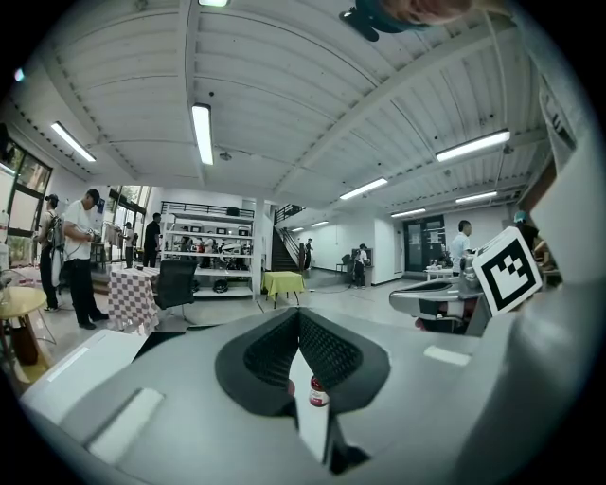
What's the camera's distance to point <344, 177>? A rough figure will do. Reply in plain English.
The distance from the camera to point <344, 177> is 318cm.
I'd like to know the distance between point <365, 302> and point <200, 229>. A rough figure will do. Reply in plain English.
The 3D distance between point <365, 302> and point <200, 229> comes to 419cm.
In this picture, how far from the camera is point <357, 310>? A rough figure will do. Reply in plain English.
Looking through the camera, point <357, 310> is about 264cm away.
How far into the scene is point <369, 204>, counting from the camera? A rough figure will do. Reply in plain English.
The range from the camera to point <369, 204> is 479cm.
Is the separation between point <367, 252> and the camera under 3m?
nope
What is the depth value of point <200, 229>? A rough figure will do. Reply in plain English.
The camera sees point <200, 229> at a depth of 284cm.
